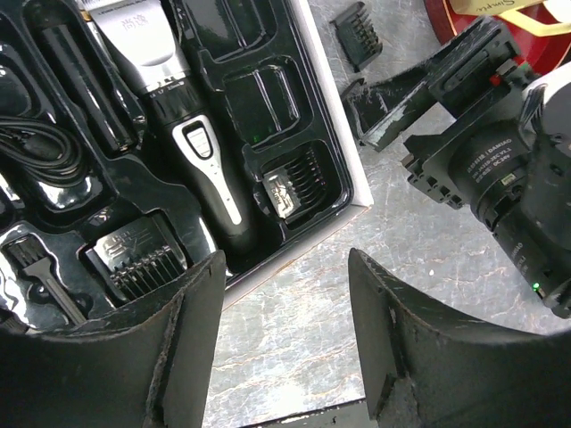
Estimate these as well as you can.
What's the depth of pixel (319, 175) in this frame? No need to be exact.
27 cm

Looking at this photo, what's the depth of pixel (20, 272)? No need to be exact.
18 cm

Tell me how far it is between pixel (63, 39) and pixel (444, 97). No need to be exact.
22 cm

Verify: pixel (444, 97) has smaller depth from the camera than pixel (351, 228).
yes

camera-to-pixel (220, 383) minus camera-to-pixel (63, 39)? No need to be exact.
13 cm

